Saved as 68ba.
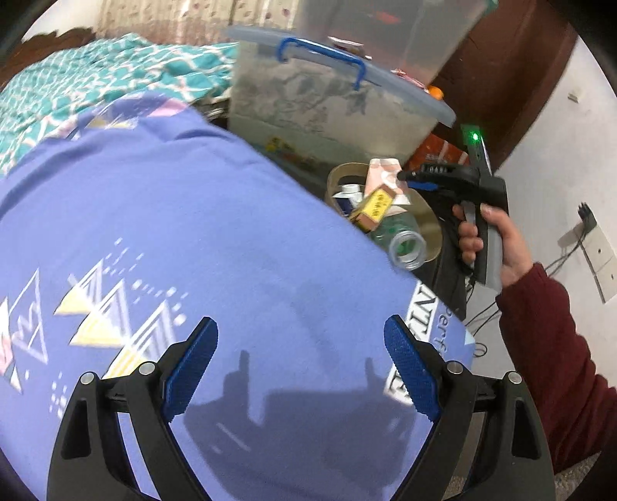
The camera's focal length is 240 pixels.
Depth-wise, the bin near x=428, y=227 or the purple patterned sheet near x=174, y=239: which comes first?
The purple patterned sheet.

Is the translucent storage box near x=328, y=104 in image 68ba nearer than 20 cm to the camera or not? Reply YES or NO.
NO.

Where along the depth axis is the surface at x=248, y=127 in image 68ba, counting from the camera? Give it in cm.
44.9 cm.

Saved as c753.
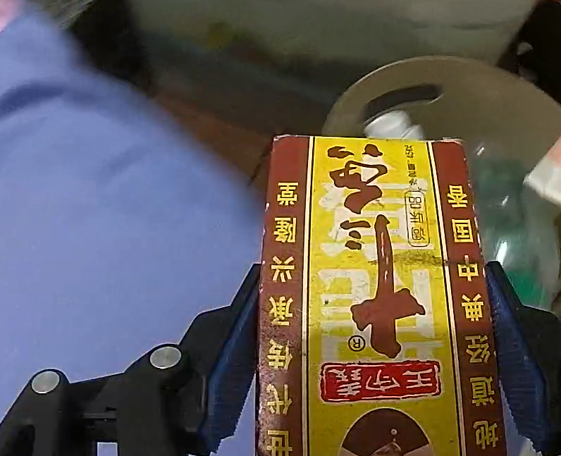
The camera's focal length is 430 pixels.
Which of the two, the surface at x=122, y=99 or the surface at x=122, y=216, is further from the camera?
The surface at x=122, y=99.

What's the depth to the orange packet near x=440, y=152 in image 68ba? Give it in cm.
86.9 cm.

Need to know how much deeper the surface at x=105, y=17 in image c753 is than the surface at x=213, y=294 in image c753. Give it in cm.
23.5 cm.

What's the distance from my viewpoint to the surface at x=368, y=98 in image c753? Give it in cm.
29.8 cm.

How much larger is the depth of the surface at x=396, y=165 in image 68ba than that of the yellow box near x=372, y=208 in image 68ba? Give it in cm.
8.0 cm.

